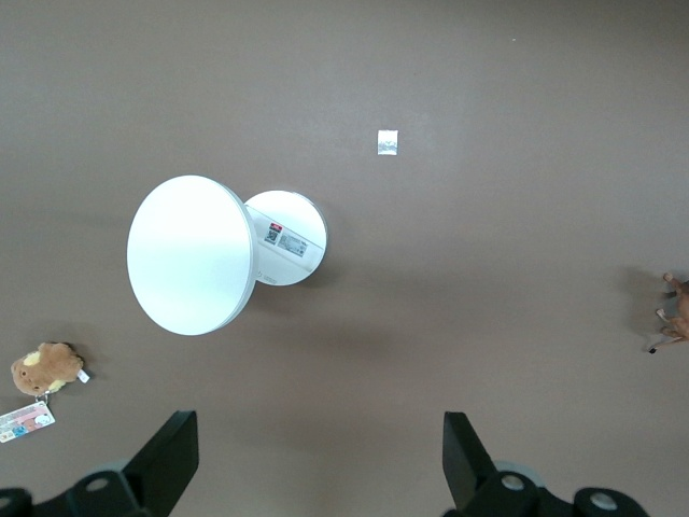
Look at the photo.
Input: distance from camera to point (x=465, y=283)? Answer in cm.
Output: 55.3 cm.
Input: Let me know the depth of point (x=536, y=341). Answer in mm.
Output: 566 mm.
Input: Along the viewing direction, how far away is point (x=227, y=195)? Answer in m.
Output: 0.286 m.
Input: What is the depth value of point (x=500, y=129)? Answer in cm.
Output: 51.9 cm.
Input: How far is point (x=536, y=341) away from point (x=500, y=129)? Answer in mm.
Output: 286 mm.
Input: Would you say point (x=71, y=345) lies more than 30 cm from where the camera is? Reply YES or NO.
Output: YES.
